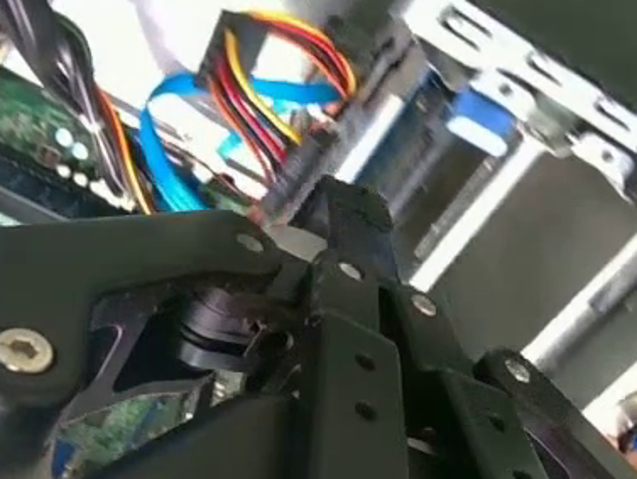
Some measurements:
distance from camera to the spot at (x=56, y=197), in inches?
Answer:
About 13.3 inches from the camera.
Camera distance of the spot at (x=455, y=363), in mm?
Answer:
Depth: 113 millimeters.
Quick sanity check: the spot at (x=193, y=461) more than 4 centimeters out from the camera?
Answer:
Yes.
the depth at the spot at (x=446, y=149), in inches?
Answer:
Maybe 7.7 inches.
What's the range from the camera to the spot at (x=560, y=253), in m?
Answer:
0.259 meters from the camera.
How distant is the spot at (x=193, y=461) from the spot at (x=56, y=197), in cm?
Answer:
Best guess: 29.5 centimeters.
